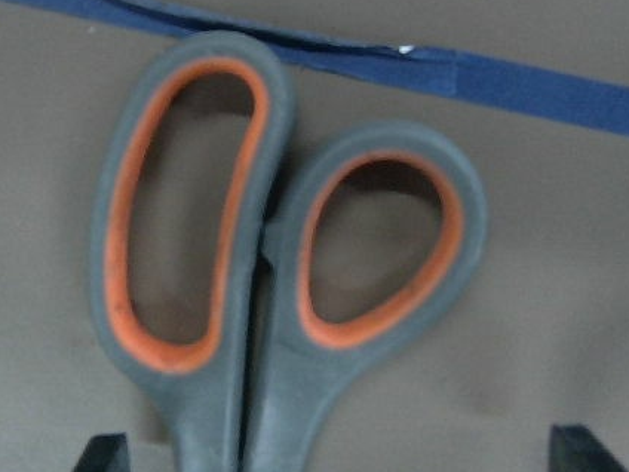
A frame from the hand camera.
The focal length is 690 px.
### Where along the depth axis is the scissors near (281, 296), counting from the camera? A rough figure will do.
14 cm.

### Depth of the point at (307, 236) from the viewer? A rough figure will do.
Roughly 14 cm.

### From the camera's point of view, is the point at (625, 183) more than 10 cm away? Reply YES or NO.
YES.

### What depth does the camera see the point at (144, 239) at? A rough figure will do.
Roughly 15 cm.

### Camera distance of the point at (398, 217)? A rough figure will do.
Roughly 15 cm.

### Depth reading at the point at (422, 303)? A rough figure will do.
Looks like 14 cm.

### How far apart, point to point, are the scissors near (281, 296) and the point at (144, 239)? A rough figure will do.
About 3 cm, straight-line.

